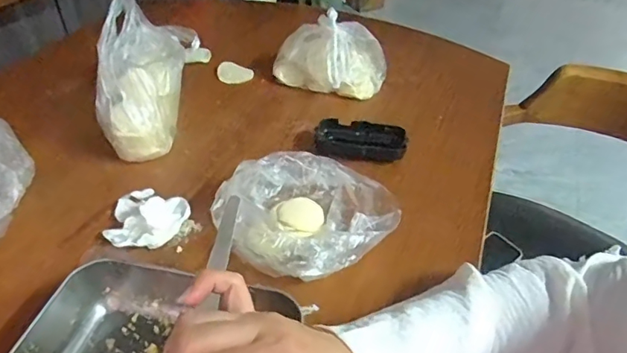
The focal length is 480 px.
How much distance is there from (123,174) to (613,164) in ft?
6.366

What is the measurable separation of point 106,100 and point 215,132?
13.7cm

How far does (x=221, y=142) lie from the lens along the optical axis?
60.4cm

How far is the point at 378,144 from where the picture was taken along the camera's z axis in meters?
0.591

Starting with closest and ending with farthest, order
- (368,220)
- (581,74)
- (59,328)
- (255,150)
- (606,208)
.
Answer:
(59,328) < (368,220) < (255,150) < (581,74) < (606,208)

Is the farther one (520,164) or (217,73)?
(520,164)

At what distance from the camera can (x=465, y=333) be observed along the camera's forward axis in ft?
1.086

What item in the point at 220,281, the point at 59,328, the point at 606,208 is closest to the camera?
the point at 220,281

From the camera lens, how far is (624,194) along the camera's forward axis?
1.882 meters

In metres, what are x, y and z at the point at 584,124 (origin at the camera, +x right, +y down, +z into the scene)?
(0.561, -0.107, 0.983)

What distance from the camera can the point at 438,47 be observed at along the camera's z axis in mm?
831

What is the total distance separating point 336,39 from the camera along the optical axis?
26.32 inches

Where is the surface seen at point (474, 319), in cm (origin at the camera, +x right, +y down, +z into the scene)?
(11.5, 10.2, 34.0)

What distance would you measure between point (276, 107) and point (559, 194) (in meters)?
1.650

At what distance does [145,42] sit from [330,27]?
0.835 ft

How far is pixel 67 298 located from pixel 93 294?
21mm

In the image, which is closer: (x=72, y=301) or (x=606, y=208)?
(x=72, y=301)

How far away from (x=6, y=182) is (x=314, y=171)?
0.981 ft

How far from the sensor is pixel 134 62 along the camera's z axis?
553mm

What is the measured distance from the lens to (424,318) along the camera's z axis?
33.2 centimetres

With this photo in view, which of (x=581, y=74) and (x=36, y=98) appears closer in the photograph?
(x=36, y=98)

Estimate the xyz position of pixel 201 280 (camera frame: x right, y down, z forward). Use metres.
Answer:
(-0.067, 0.062, 0.286)

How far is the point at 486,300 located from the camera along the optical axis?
1.172ft
